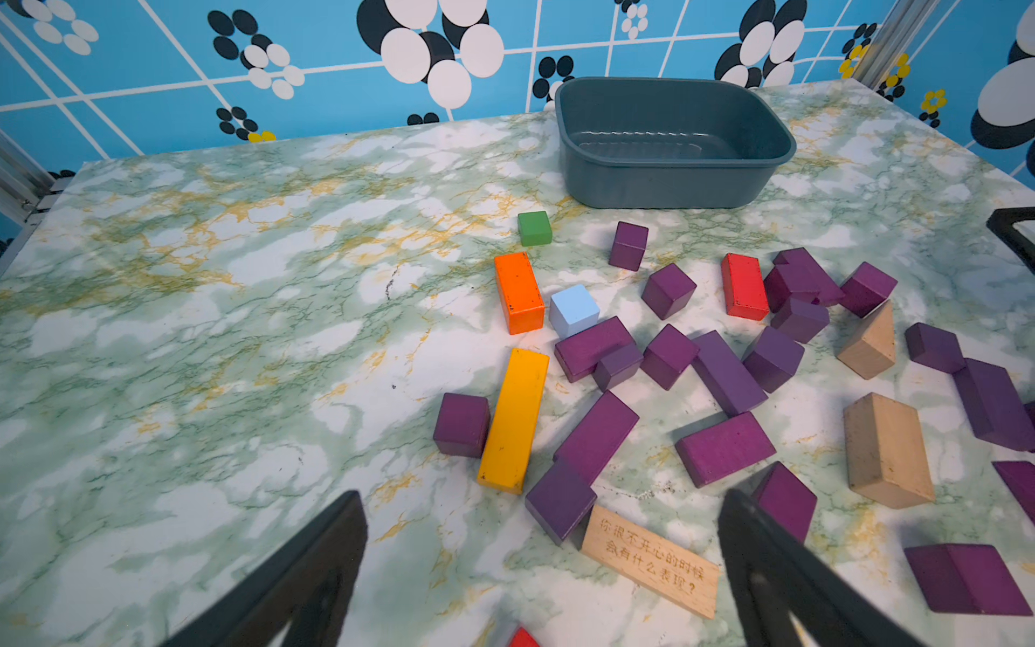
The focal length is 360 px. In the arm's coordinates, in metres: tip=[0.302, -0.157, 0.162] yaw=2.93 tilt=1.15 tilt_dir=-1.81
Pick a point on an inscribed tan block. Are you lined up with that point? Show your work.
Inscribed tan block: pixel (649, 559)
Going straight down, the gripper lands at: (520, 568)
Offset right in the image ≈ 0.073 m
Offset up in the image ≈ 0.002 m
Image right, in the arm's axes = (cos(yaw), sin(yaw)) = (cos(2.93), sin(2.93)) = (-0.978, 0.210)
Image up, in the arm's axes = (-sin(yaw), cos(yaw)) = (-0.210, -0.978)
Move = offset right × image right + offset up × image up = 0.073 × (-0.978, 0.210) + 0.002 × (-0.210, -0.978) = (-0.072, 0.013) m
New position = tip + move = (0.302, -0.157) + (-0.072, 0.013) = (0.230, -0.144) m
Length of the move = √((-0.072)² + 0.013²) = 0.073 m
Lined up (within 0.02 m)? 0.073 ≥ 0.02, so no
